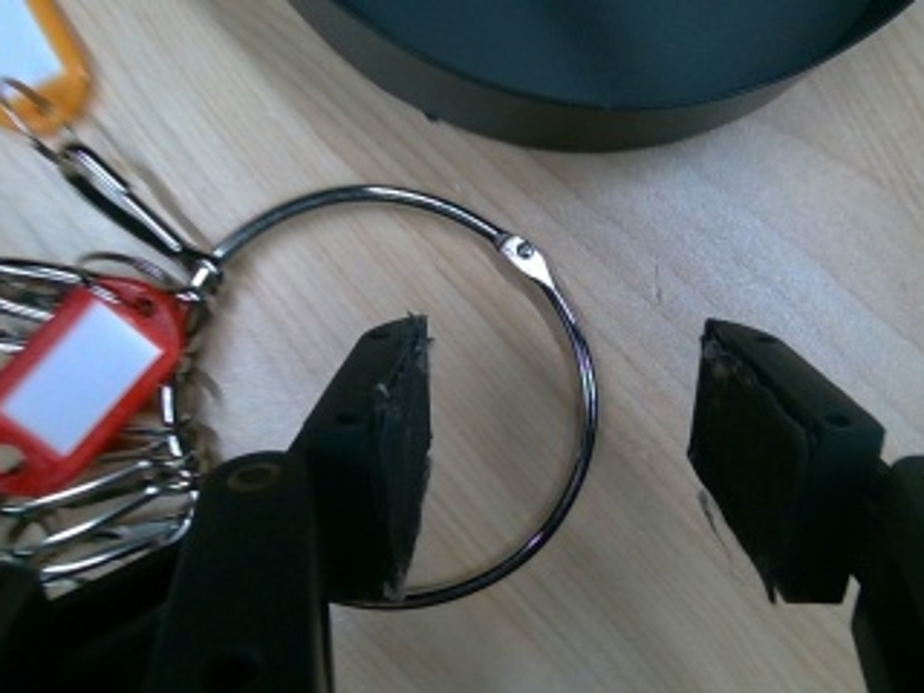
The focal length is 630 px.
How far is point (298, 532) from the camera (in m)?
0.061
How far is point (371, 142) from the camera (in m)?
0.129
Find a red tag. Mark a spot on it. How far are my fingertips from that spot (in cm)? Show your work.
Where the fingertips would meet: at (562, 382), depth ≈ 11.2 cm
Red tag: at (73, 385), depth ≈ 11.4 cm
Forward = object depth − fingertip depth = 11.4 − 11.2 = 0.2 cm
Right of the fingertips ≈ -8.9 cm
Down from the fingertips ≈ 0.1 cm
Straight-line distance = √(forward² + right² + down²) = √(0.2² + (-8.9)² + 0.1²) = 8.9 cm
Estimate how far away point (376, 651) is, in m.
0.134
